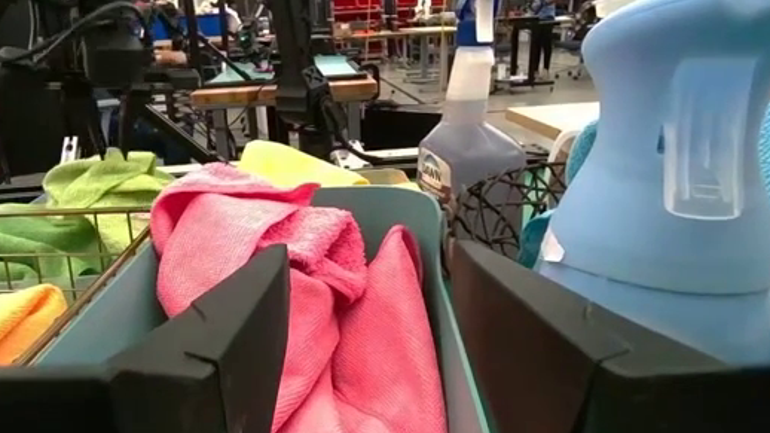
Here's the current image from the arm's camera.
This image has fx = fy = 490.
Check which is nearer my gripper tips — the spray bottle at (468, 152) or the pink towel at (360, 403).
the pink towel
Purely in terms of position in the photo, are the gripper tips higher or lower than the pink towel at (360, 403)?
higher
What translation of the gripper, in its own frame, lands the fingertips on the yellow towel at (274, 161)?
left: 2.4 inches / down: 3.8 inches / forward: 16.0 inches
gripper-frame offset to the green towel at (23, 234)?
left: 9.5 inches / down: 4.1 inches / forward: 9.5 inches
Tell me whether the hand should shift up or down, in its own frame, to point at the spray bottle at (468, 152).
down
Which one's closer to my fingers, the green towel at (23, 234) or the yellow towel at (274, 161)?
the green towel
